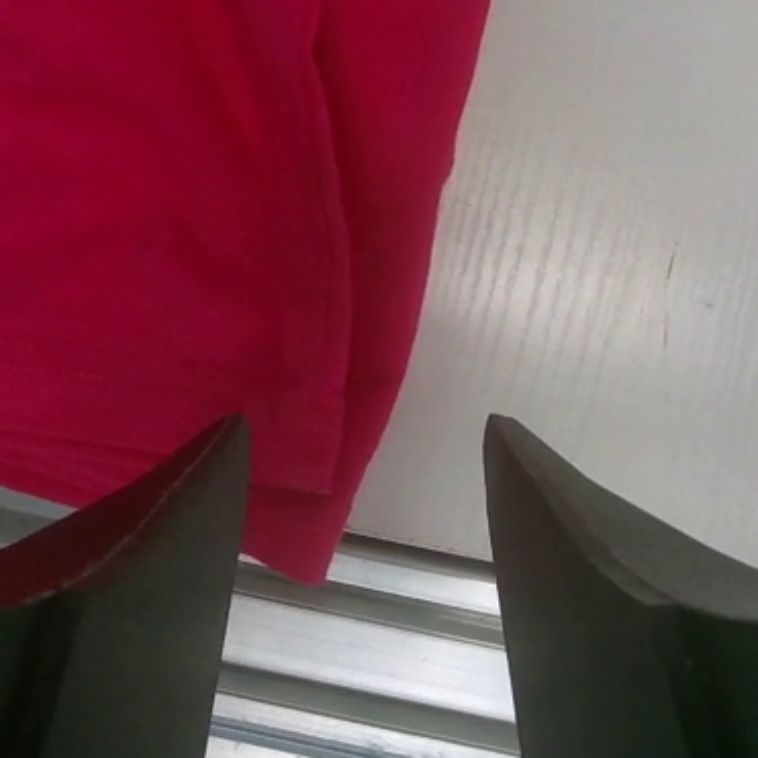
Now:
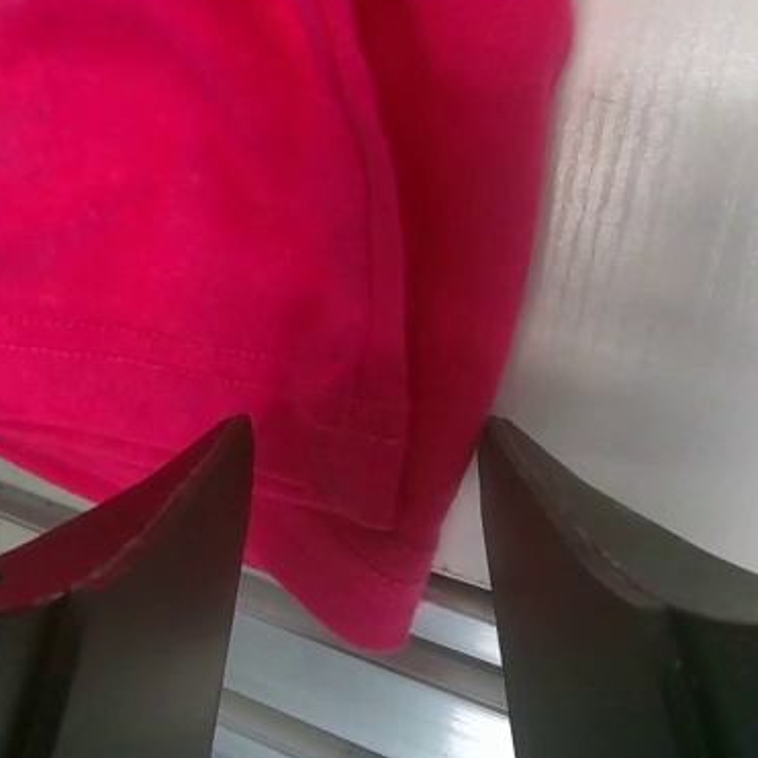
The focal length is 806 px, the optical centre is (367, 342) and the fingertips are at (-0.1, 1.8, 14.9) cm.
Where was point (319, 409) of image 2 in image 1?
[271, 413]
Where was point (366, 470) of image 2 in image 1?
[312, 458]
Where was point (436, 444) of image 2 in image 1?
[358, 437]
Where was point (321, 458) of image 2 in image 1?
[263, 448]
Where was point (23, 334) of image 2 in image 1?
out of view
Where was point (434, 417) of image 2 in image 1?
[357, 418]
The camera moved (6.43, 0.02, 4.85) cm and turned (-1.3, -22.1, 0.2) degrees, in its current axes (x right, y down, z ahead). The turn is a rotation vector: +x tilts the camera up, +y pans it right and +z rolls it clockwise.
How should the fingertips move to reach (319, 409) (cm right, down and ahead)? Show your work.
Same point in image 1: (271, 413)
Lens distortion: small
Corrected for the turn = (271, 413) rotated by (1.3, 22.1, -0.2) degrees = (588, 396)
Shift in x = 588 − 319 = 269 px
Pixels from centre = 588 − 367 = 221 px
Depth = (focal length × move right − pixels from centre × move ahead) ÷ shift = (806 × 6.43 − 221 × 4.85) ÷ 269 = (5182.58 − 1071.85) ÷ 269 = 4110.73 ÷ 269 = 15.3 cm
Right of the camera = (x − centre x) × depth ÷ focal length = (319 − 367) × 15.3 ÷ 806 = -0.9 cm
Down from the camera = (y − centre y) × depth ÷ focal length = (409 − 342) × 15.3 ÷ 806 = 1.3 cm
From the fingertips = (right, down, depth) − fingertips = (-0.9, 1.3, 15.3) − (-0.1, 1.8, 14.9) = (-0.8, -0.5, 0.4) cm
Is that point where the fingertips would close? maybe
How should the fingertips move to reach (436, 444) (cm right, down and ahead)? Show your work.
Same point in image 1: (358, 437)
Lens distortion: small
Corrected for the turn = (358, 437) rotated by (1.3, 22.1, -0.2) degrees = (684, 424)
Shift in x = 684 − 436 = 248 px
Pixels from centre = 684 − 367 = 317 px
Depth = (focal length × move right − pixels from centre × move ahead) ÷ shift = (806 × 6.43 − 317 × 4.85) ÷ 248 = (5182.58 − 1537.45) ÷ 248 = 3645.13 ÷ 248 = 14.7 cm
Right of the camera = (x − centre x) × depth ÷ focal length = (436 − 367) × 14.7 ÷ 806 = 1.3 cm
Down from the camera = (y − centre y) × depth ÷ focal length = (444 − 342) × 14.7 ÷ 806 = 1.9 cm
From the fingertips = (right, down, depth) − fingertips = (1.3, 1.9, 14.7) − (-0.1, 1.8, 14.9) = (1.4, 0.1, -0.2) cm
Is that point where the fingertips would close? yes
